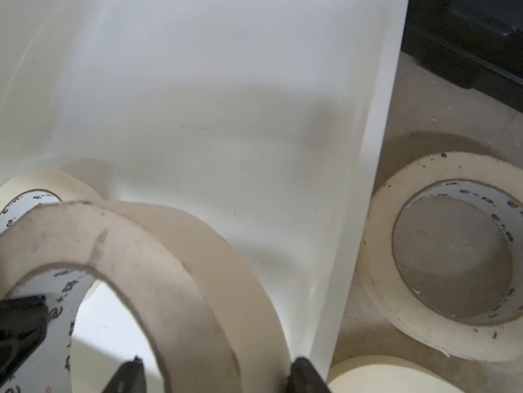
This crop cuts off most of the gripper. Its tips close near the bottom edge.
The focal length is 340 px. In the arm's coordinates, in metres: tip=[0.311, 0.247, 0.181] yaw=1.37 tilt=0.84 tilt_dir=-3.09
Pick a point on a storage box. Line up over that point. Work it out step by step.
Storage box: pixel (201, 38)
Spot straight below the gripper: (213, 379)
Gap right in the picture ≈ -0.057 m
Gap up in the picture ≈ 0.255 m
Picture right, in the arm's axes = (cos(yaw), sin(yaw)) = (cos(1.37), sin(1.37)) = (0.199, 0.980)
Picture up, in the arm's axes = (-sin(yaw), cos(yaw)) = (-0.980, 0.199)
Move = gap right · picture right + gap up · picture up = -0.057 · (0.199, 0.980) + 0.255 · (-0.980, 0.199) = (-0.261, -0.005) m
Goal = tip + move = (0.311, 0.247) + (-0.261, -0.005) = (0.050, 0.242) m
Distance to move = √((-0.261)² + (-0.005)²) = 0.261 m
Lined up already (within 0.02 m)? 0.261 ≥ 0.02, so no
